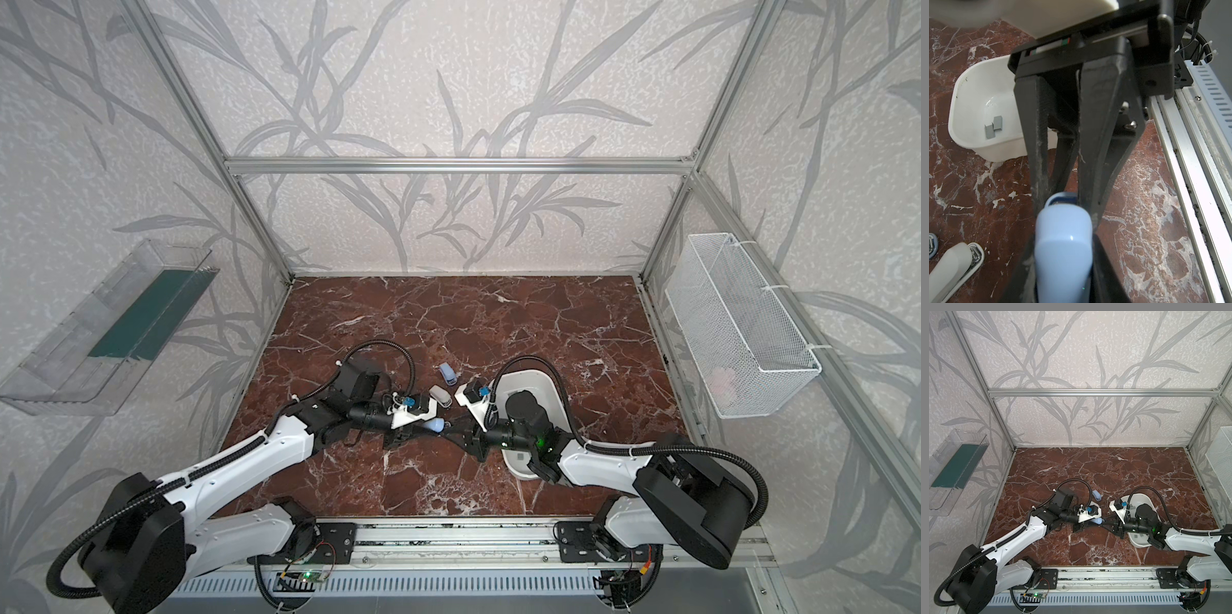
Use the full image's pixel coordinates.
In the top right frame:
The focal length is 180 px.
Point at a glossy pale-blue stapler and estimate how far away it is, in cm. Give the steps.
Position in the image: (1063, 246)
Edge pixels: (1034, 247), (1092, 247)
Span in the image = 1092 − 1034 = 58 px
Real span ≈ 2.3 cm
Distance = focal length × real span / span in the image = 180 × 2.3 / 58 = 7.1 cm
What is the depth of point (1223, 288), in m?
0.187
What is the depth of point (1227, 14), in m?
0.430
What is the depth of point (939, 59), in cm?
43.0
